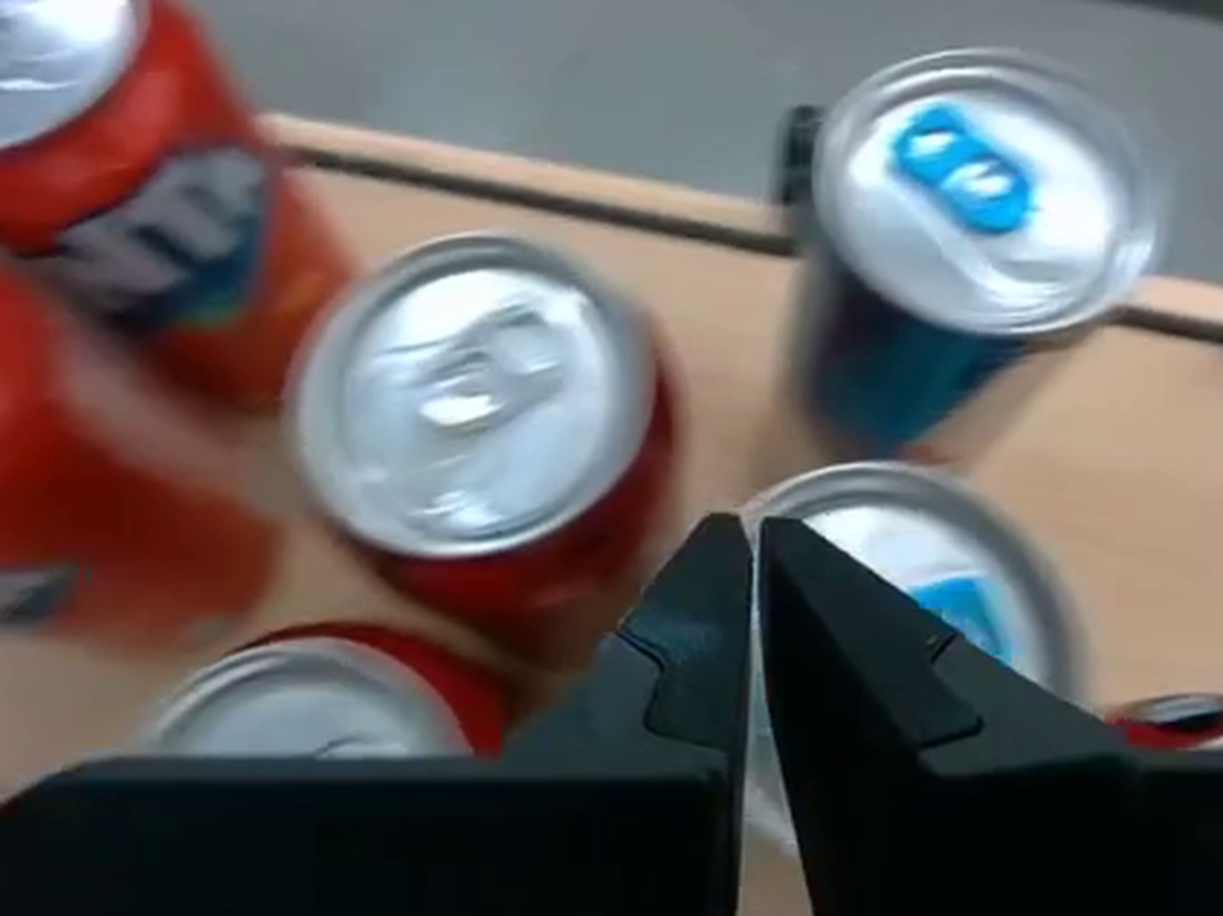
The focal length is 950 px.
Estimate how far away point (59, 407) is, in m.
0.164
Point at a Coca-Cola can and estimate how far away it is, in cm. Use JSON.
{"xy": [1180, 720], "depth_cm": 13.6}
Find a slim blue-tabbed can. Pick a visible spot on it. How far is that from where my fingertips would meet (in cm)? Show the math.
Where the fingertips would meet: pixel (774, 565), depth ≈ 10.9 cm
Slim blue-tabbed can: pixel (981, 239), depth ≈ 14.2 cm
Forward = object depth - fingertip depth = 14.2 - 10.9 = 3.3 cm
Right of the fingertips ≈ 3.4 cm
Down from the fingertips ≈ -4.3 cm
Straight-line distance = sqrt(forward^2 + right^2 + down^2) = sqrt(3.3^2 + 3.4^2 + (-4.3)^2) = 6.4 cm
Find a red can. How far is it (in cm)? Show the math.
Location: (485, 395)
Edges: (319, 332), (671, 527)
Apparent span = sqrt((671 - 319)^2 + (527 - 332)^2) = 402 px
Real span ≈ 6.6 cm
Distance = focal length * real span / apparent span = 950 * 6.6 / 402 = 15.6 cm
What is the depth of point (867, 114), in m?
0.149
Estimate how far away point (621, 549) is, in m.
0.153
